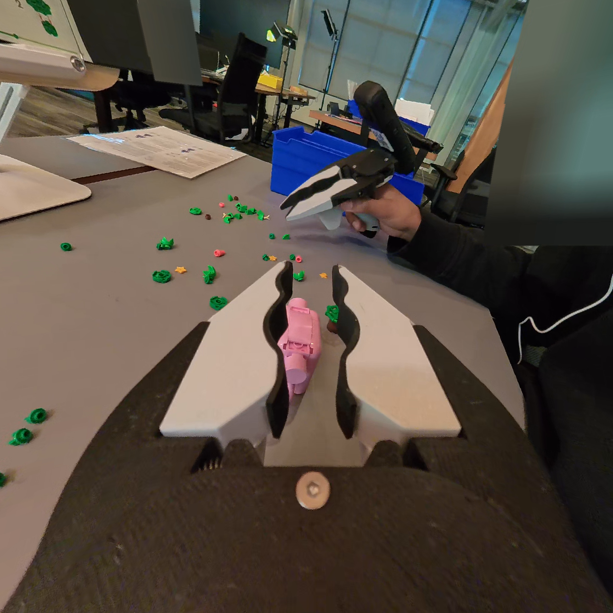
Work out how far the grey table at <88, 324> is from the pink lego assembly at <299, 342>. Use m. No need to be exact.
Roughly 0.16 meters.
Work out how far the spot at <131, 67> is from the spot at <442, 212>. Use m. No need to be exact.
Roughly 1.87 meters.
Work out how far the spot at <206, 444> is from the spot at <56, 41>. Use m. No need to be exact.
Roughly 0.40 meters.
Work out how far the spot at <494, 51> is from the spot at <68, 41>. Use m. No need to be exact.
Roughly 6.49 meters.
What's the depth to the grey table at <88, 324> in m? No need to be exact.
0.22 meters from the camera.
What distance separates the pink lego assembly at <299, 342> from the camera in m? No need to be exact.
Around 0.19 meters.
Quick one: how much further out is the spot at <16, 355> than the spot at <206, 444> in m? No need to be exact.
Depth difference is 0.13 meters.
